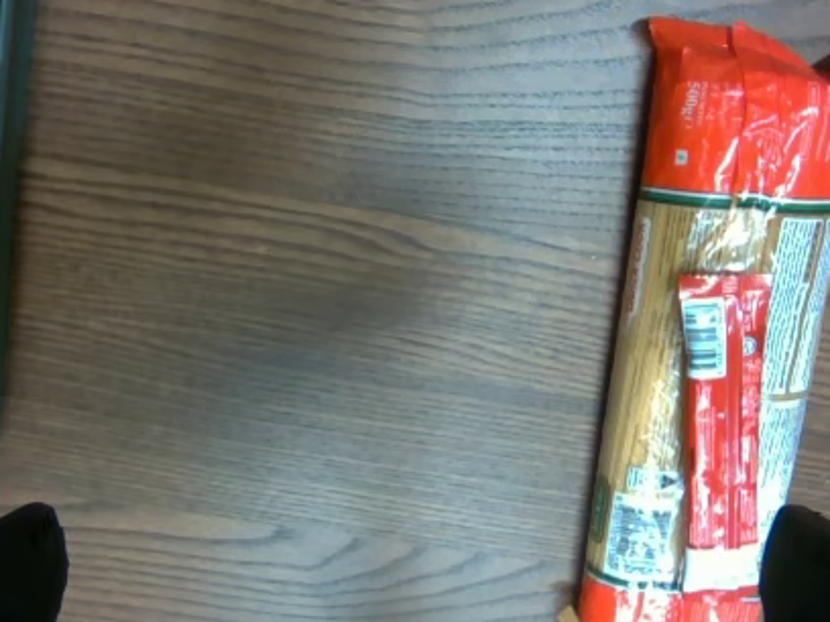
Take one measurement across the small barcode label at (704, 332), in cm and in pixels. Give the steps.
Actual size: about 3.2 cm
Edge pixels: (702, 300), (707, 379)
Apparent size = sqrt((707 - 702)^2 + (379 - 300)^2) = 79 px
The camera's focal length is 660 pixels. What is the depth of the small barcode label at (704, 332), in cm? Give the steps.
Depth = focal length * actual size / apparent size = 660 * 3.2 / 79 = 26.7 cm
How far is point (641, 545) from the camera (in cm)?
30.1
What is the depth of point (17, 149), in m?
0.275
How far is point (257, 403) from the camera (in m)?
0.311
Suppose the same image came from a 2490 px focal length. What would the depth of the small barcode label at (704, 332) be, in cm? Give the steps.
Depth = focal length * actual size / apparent size = 2490 * 3.2 / 79 = 100.9 cm
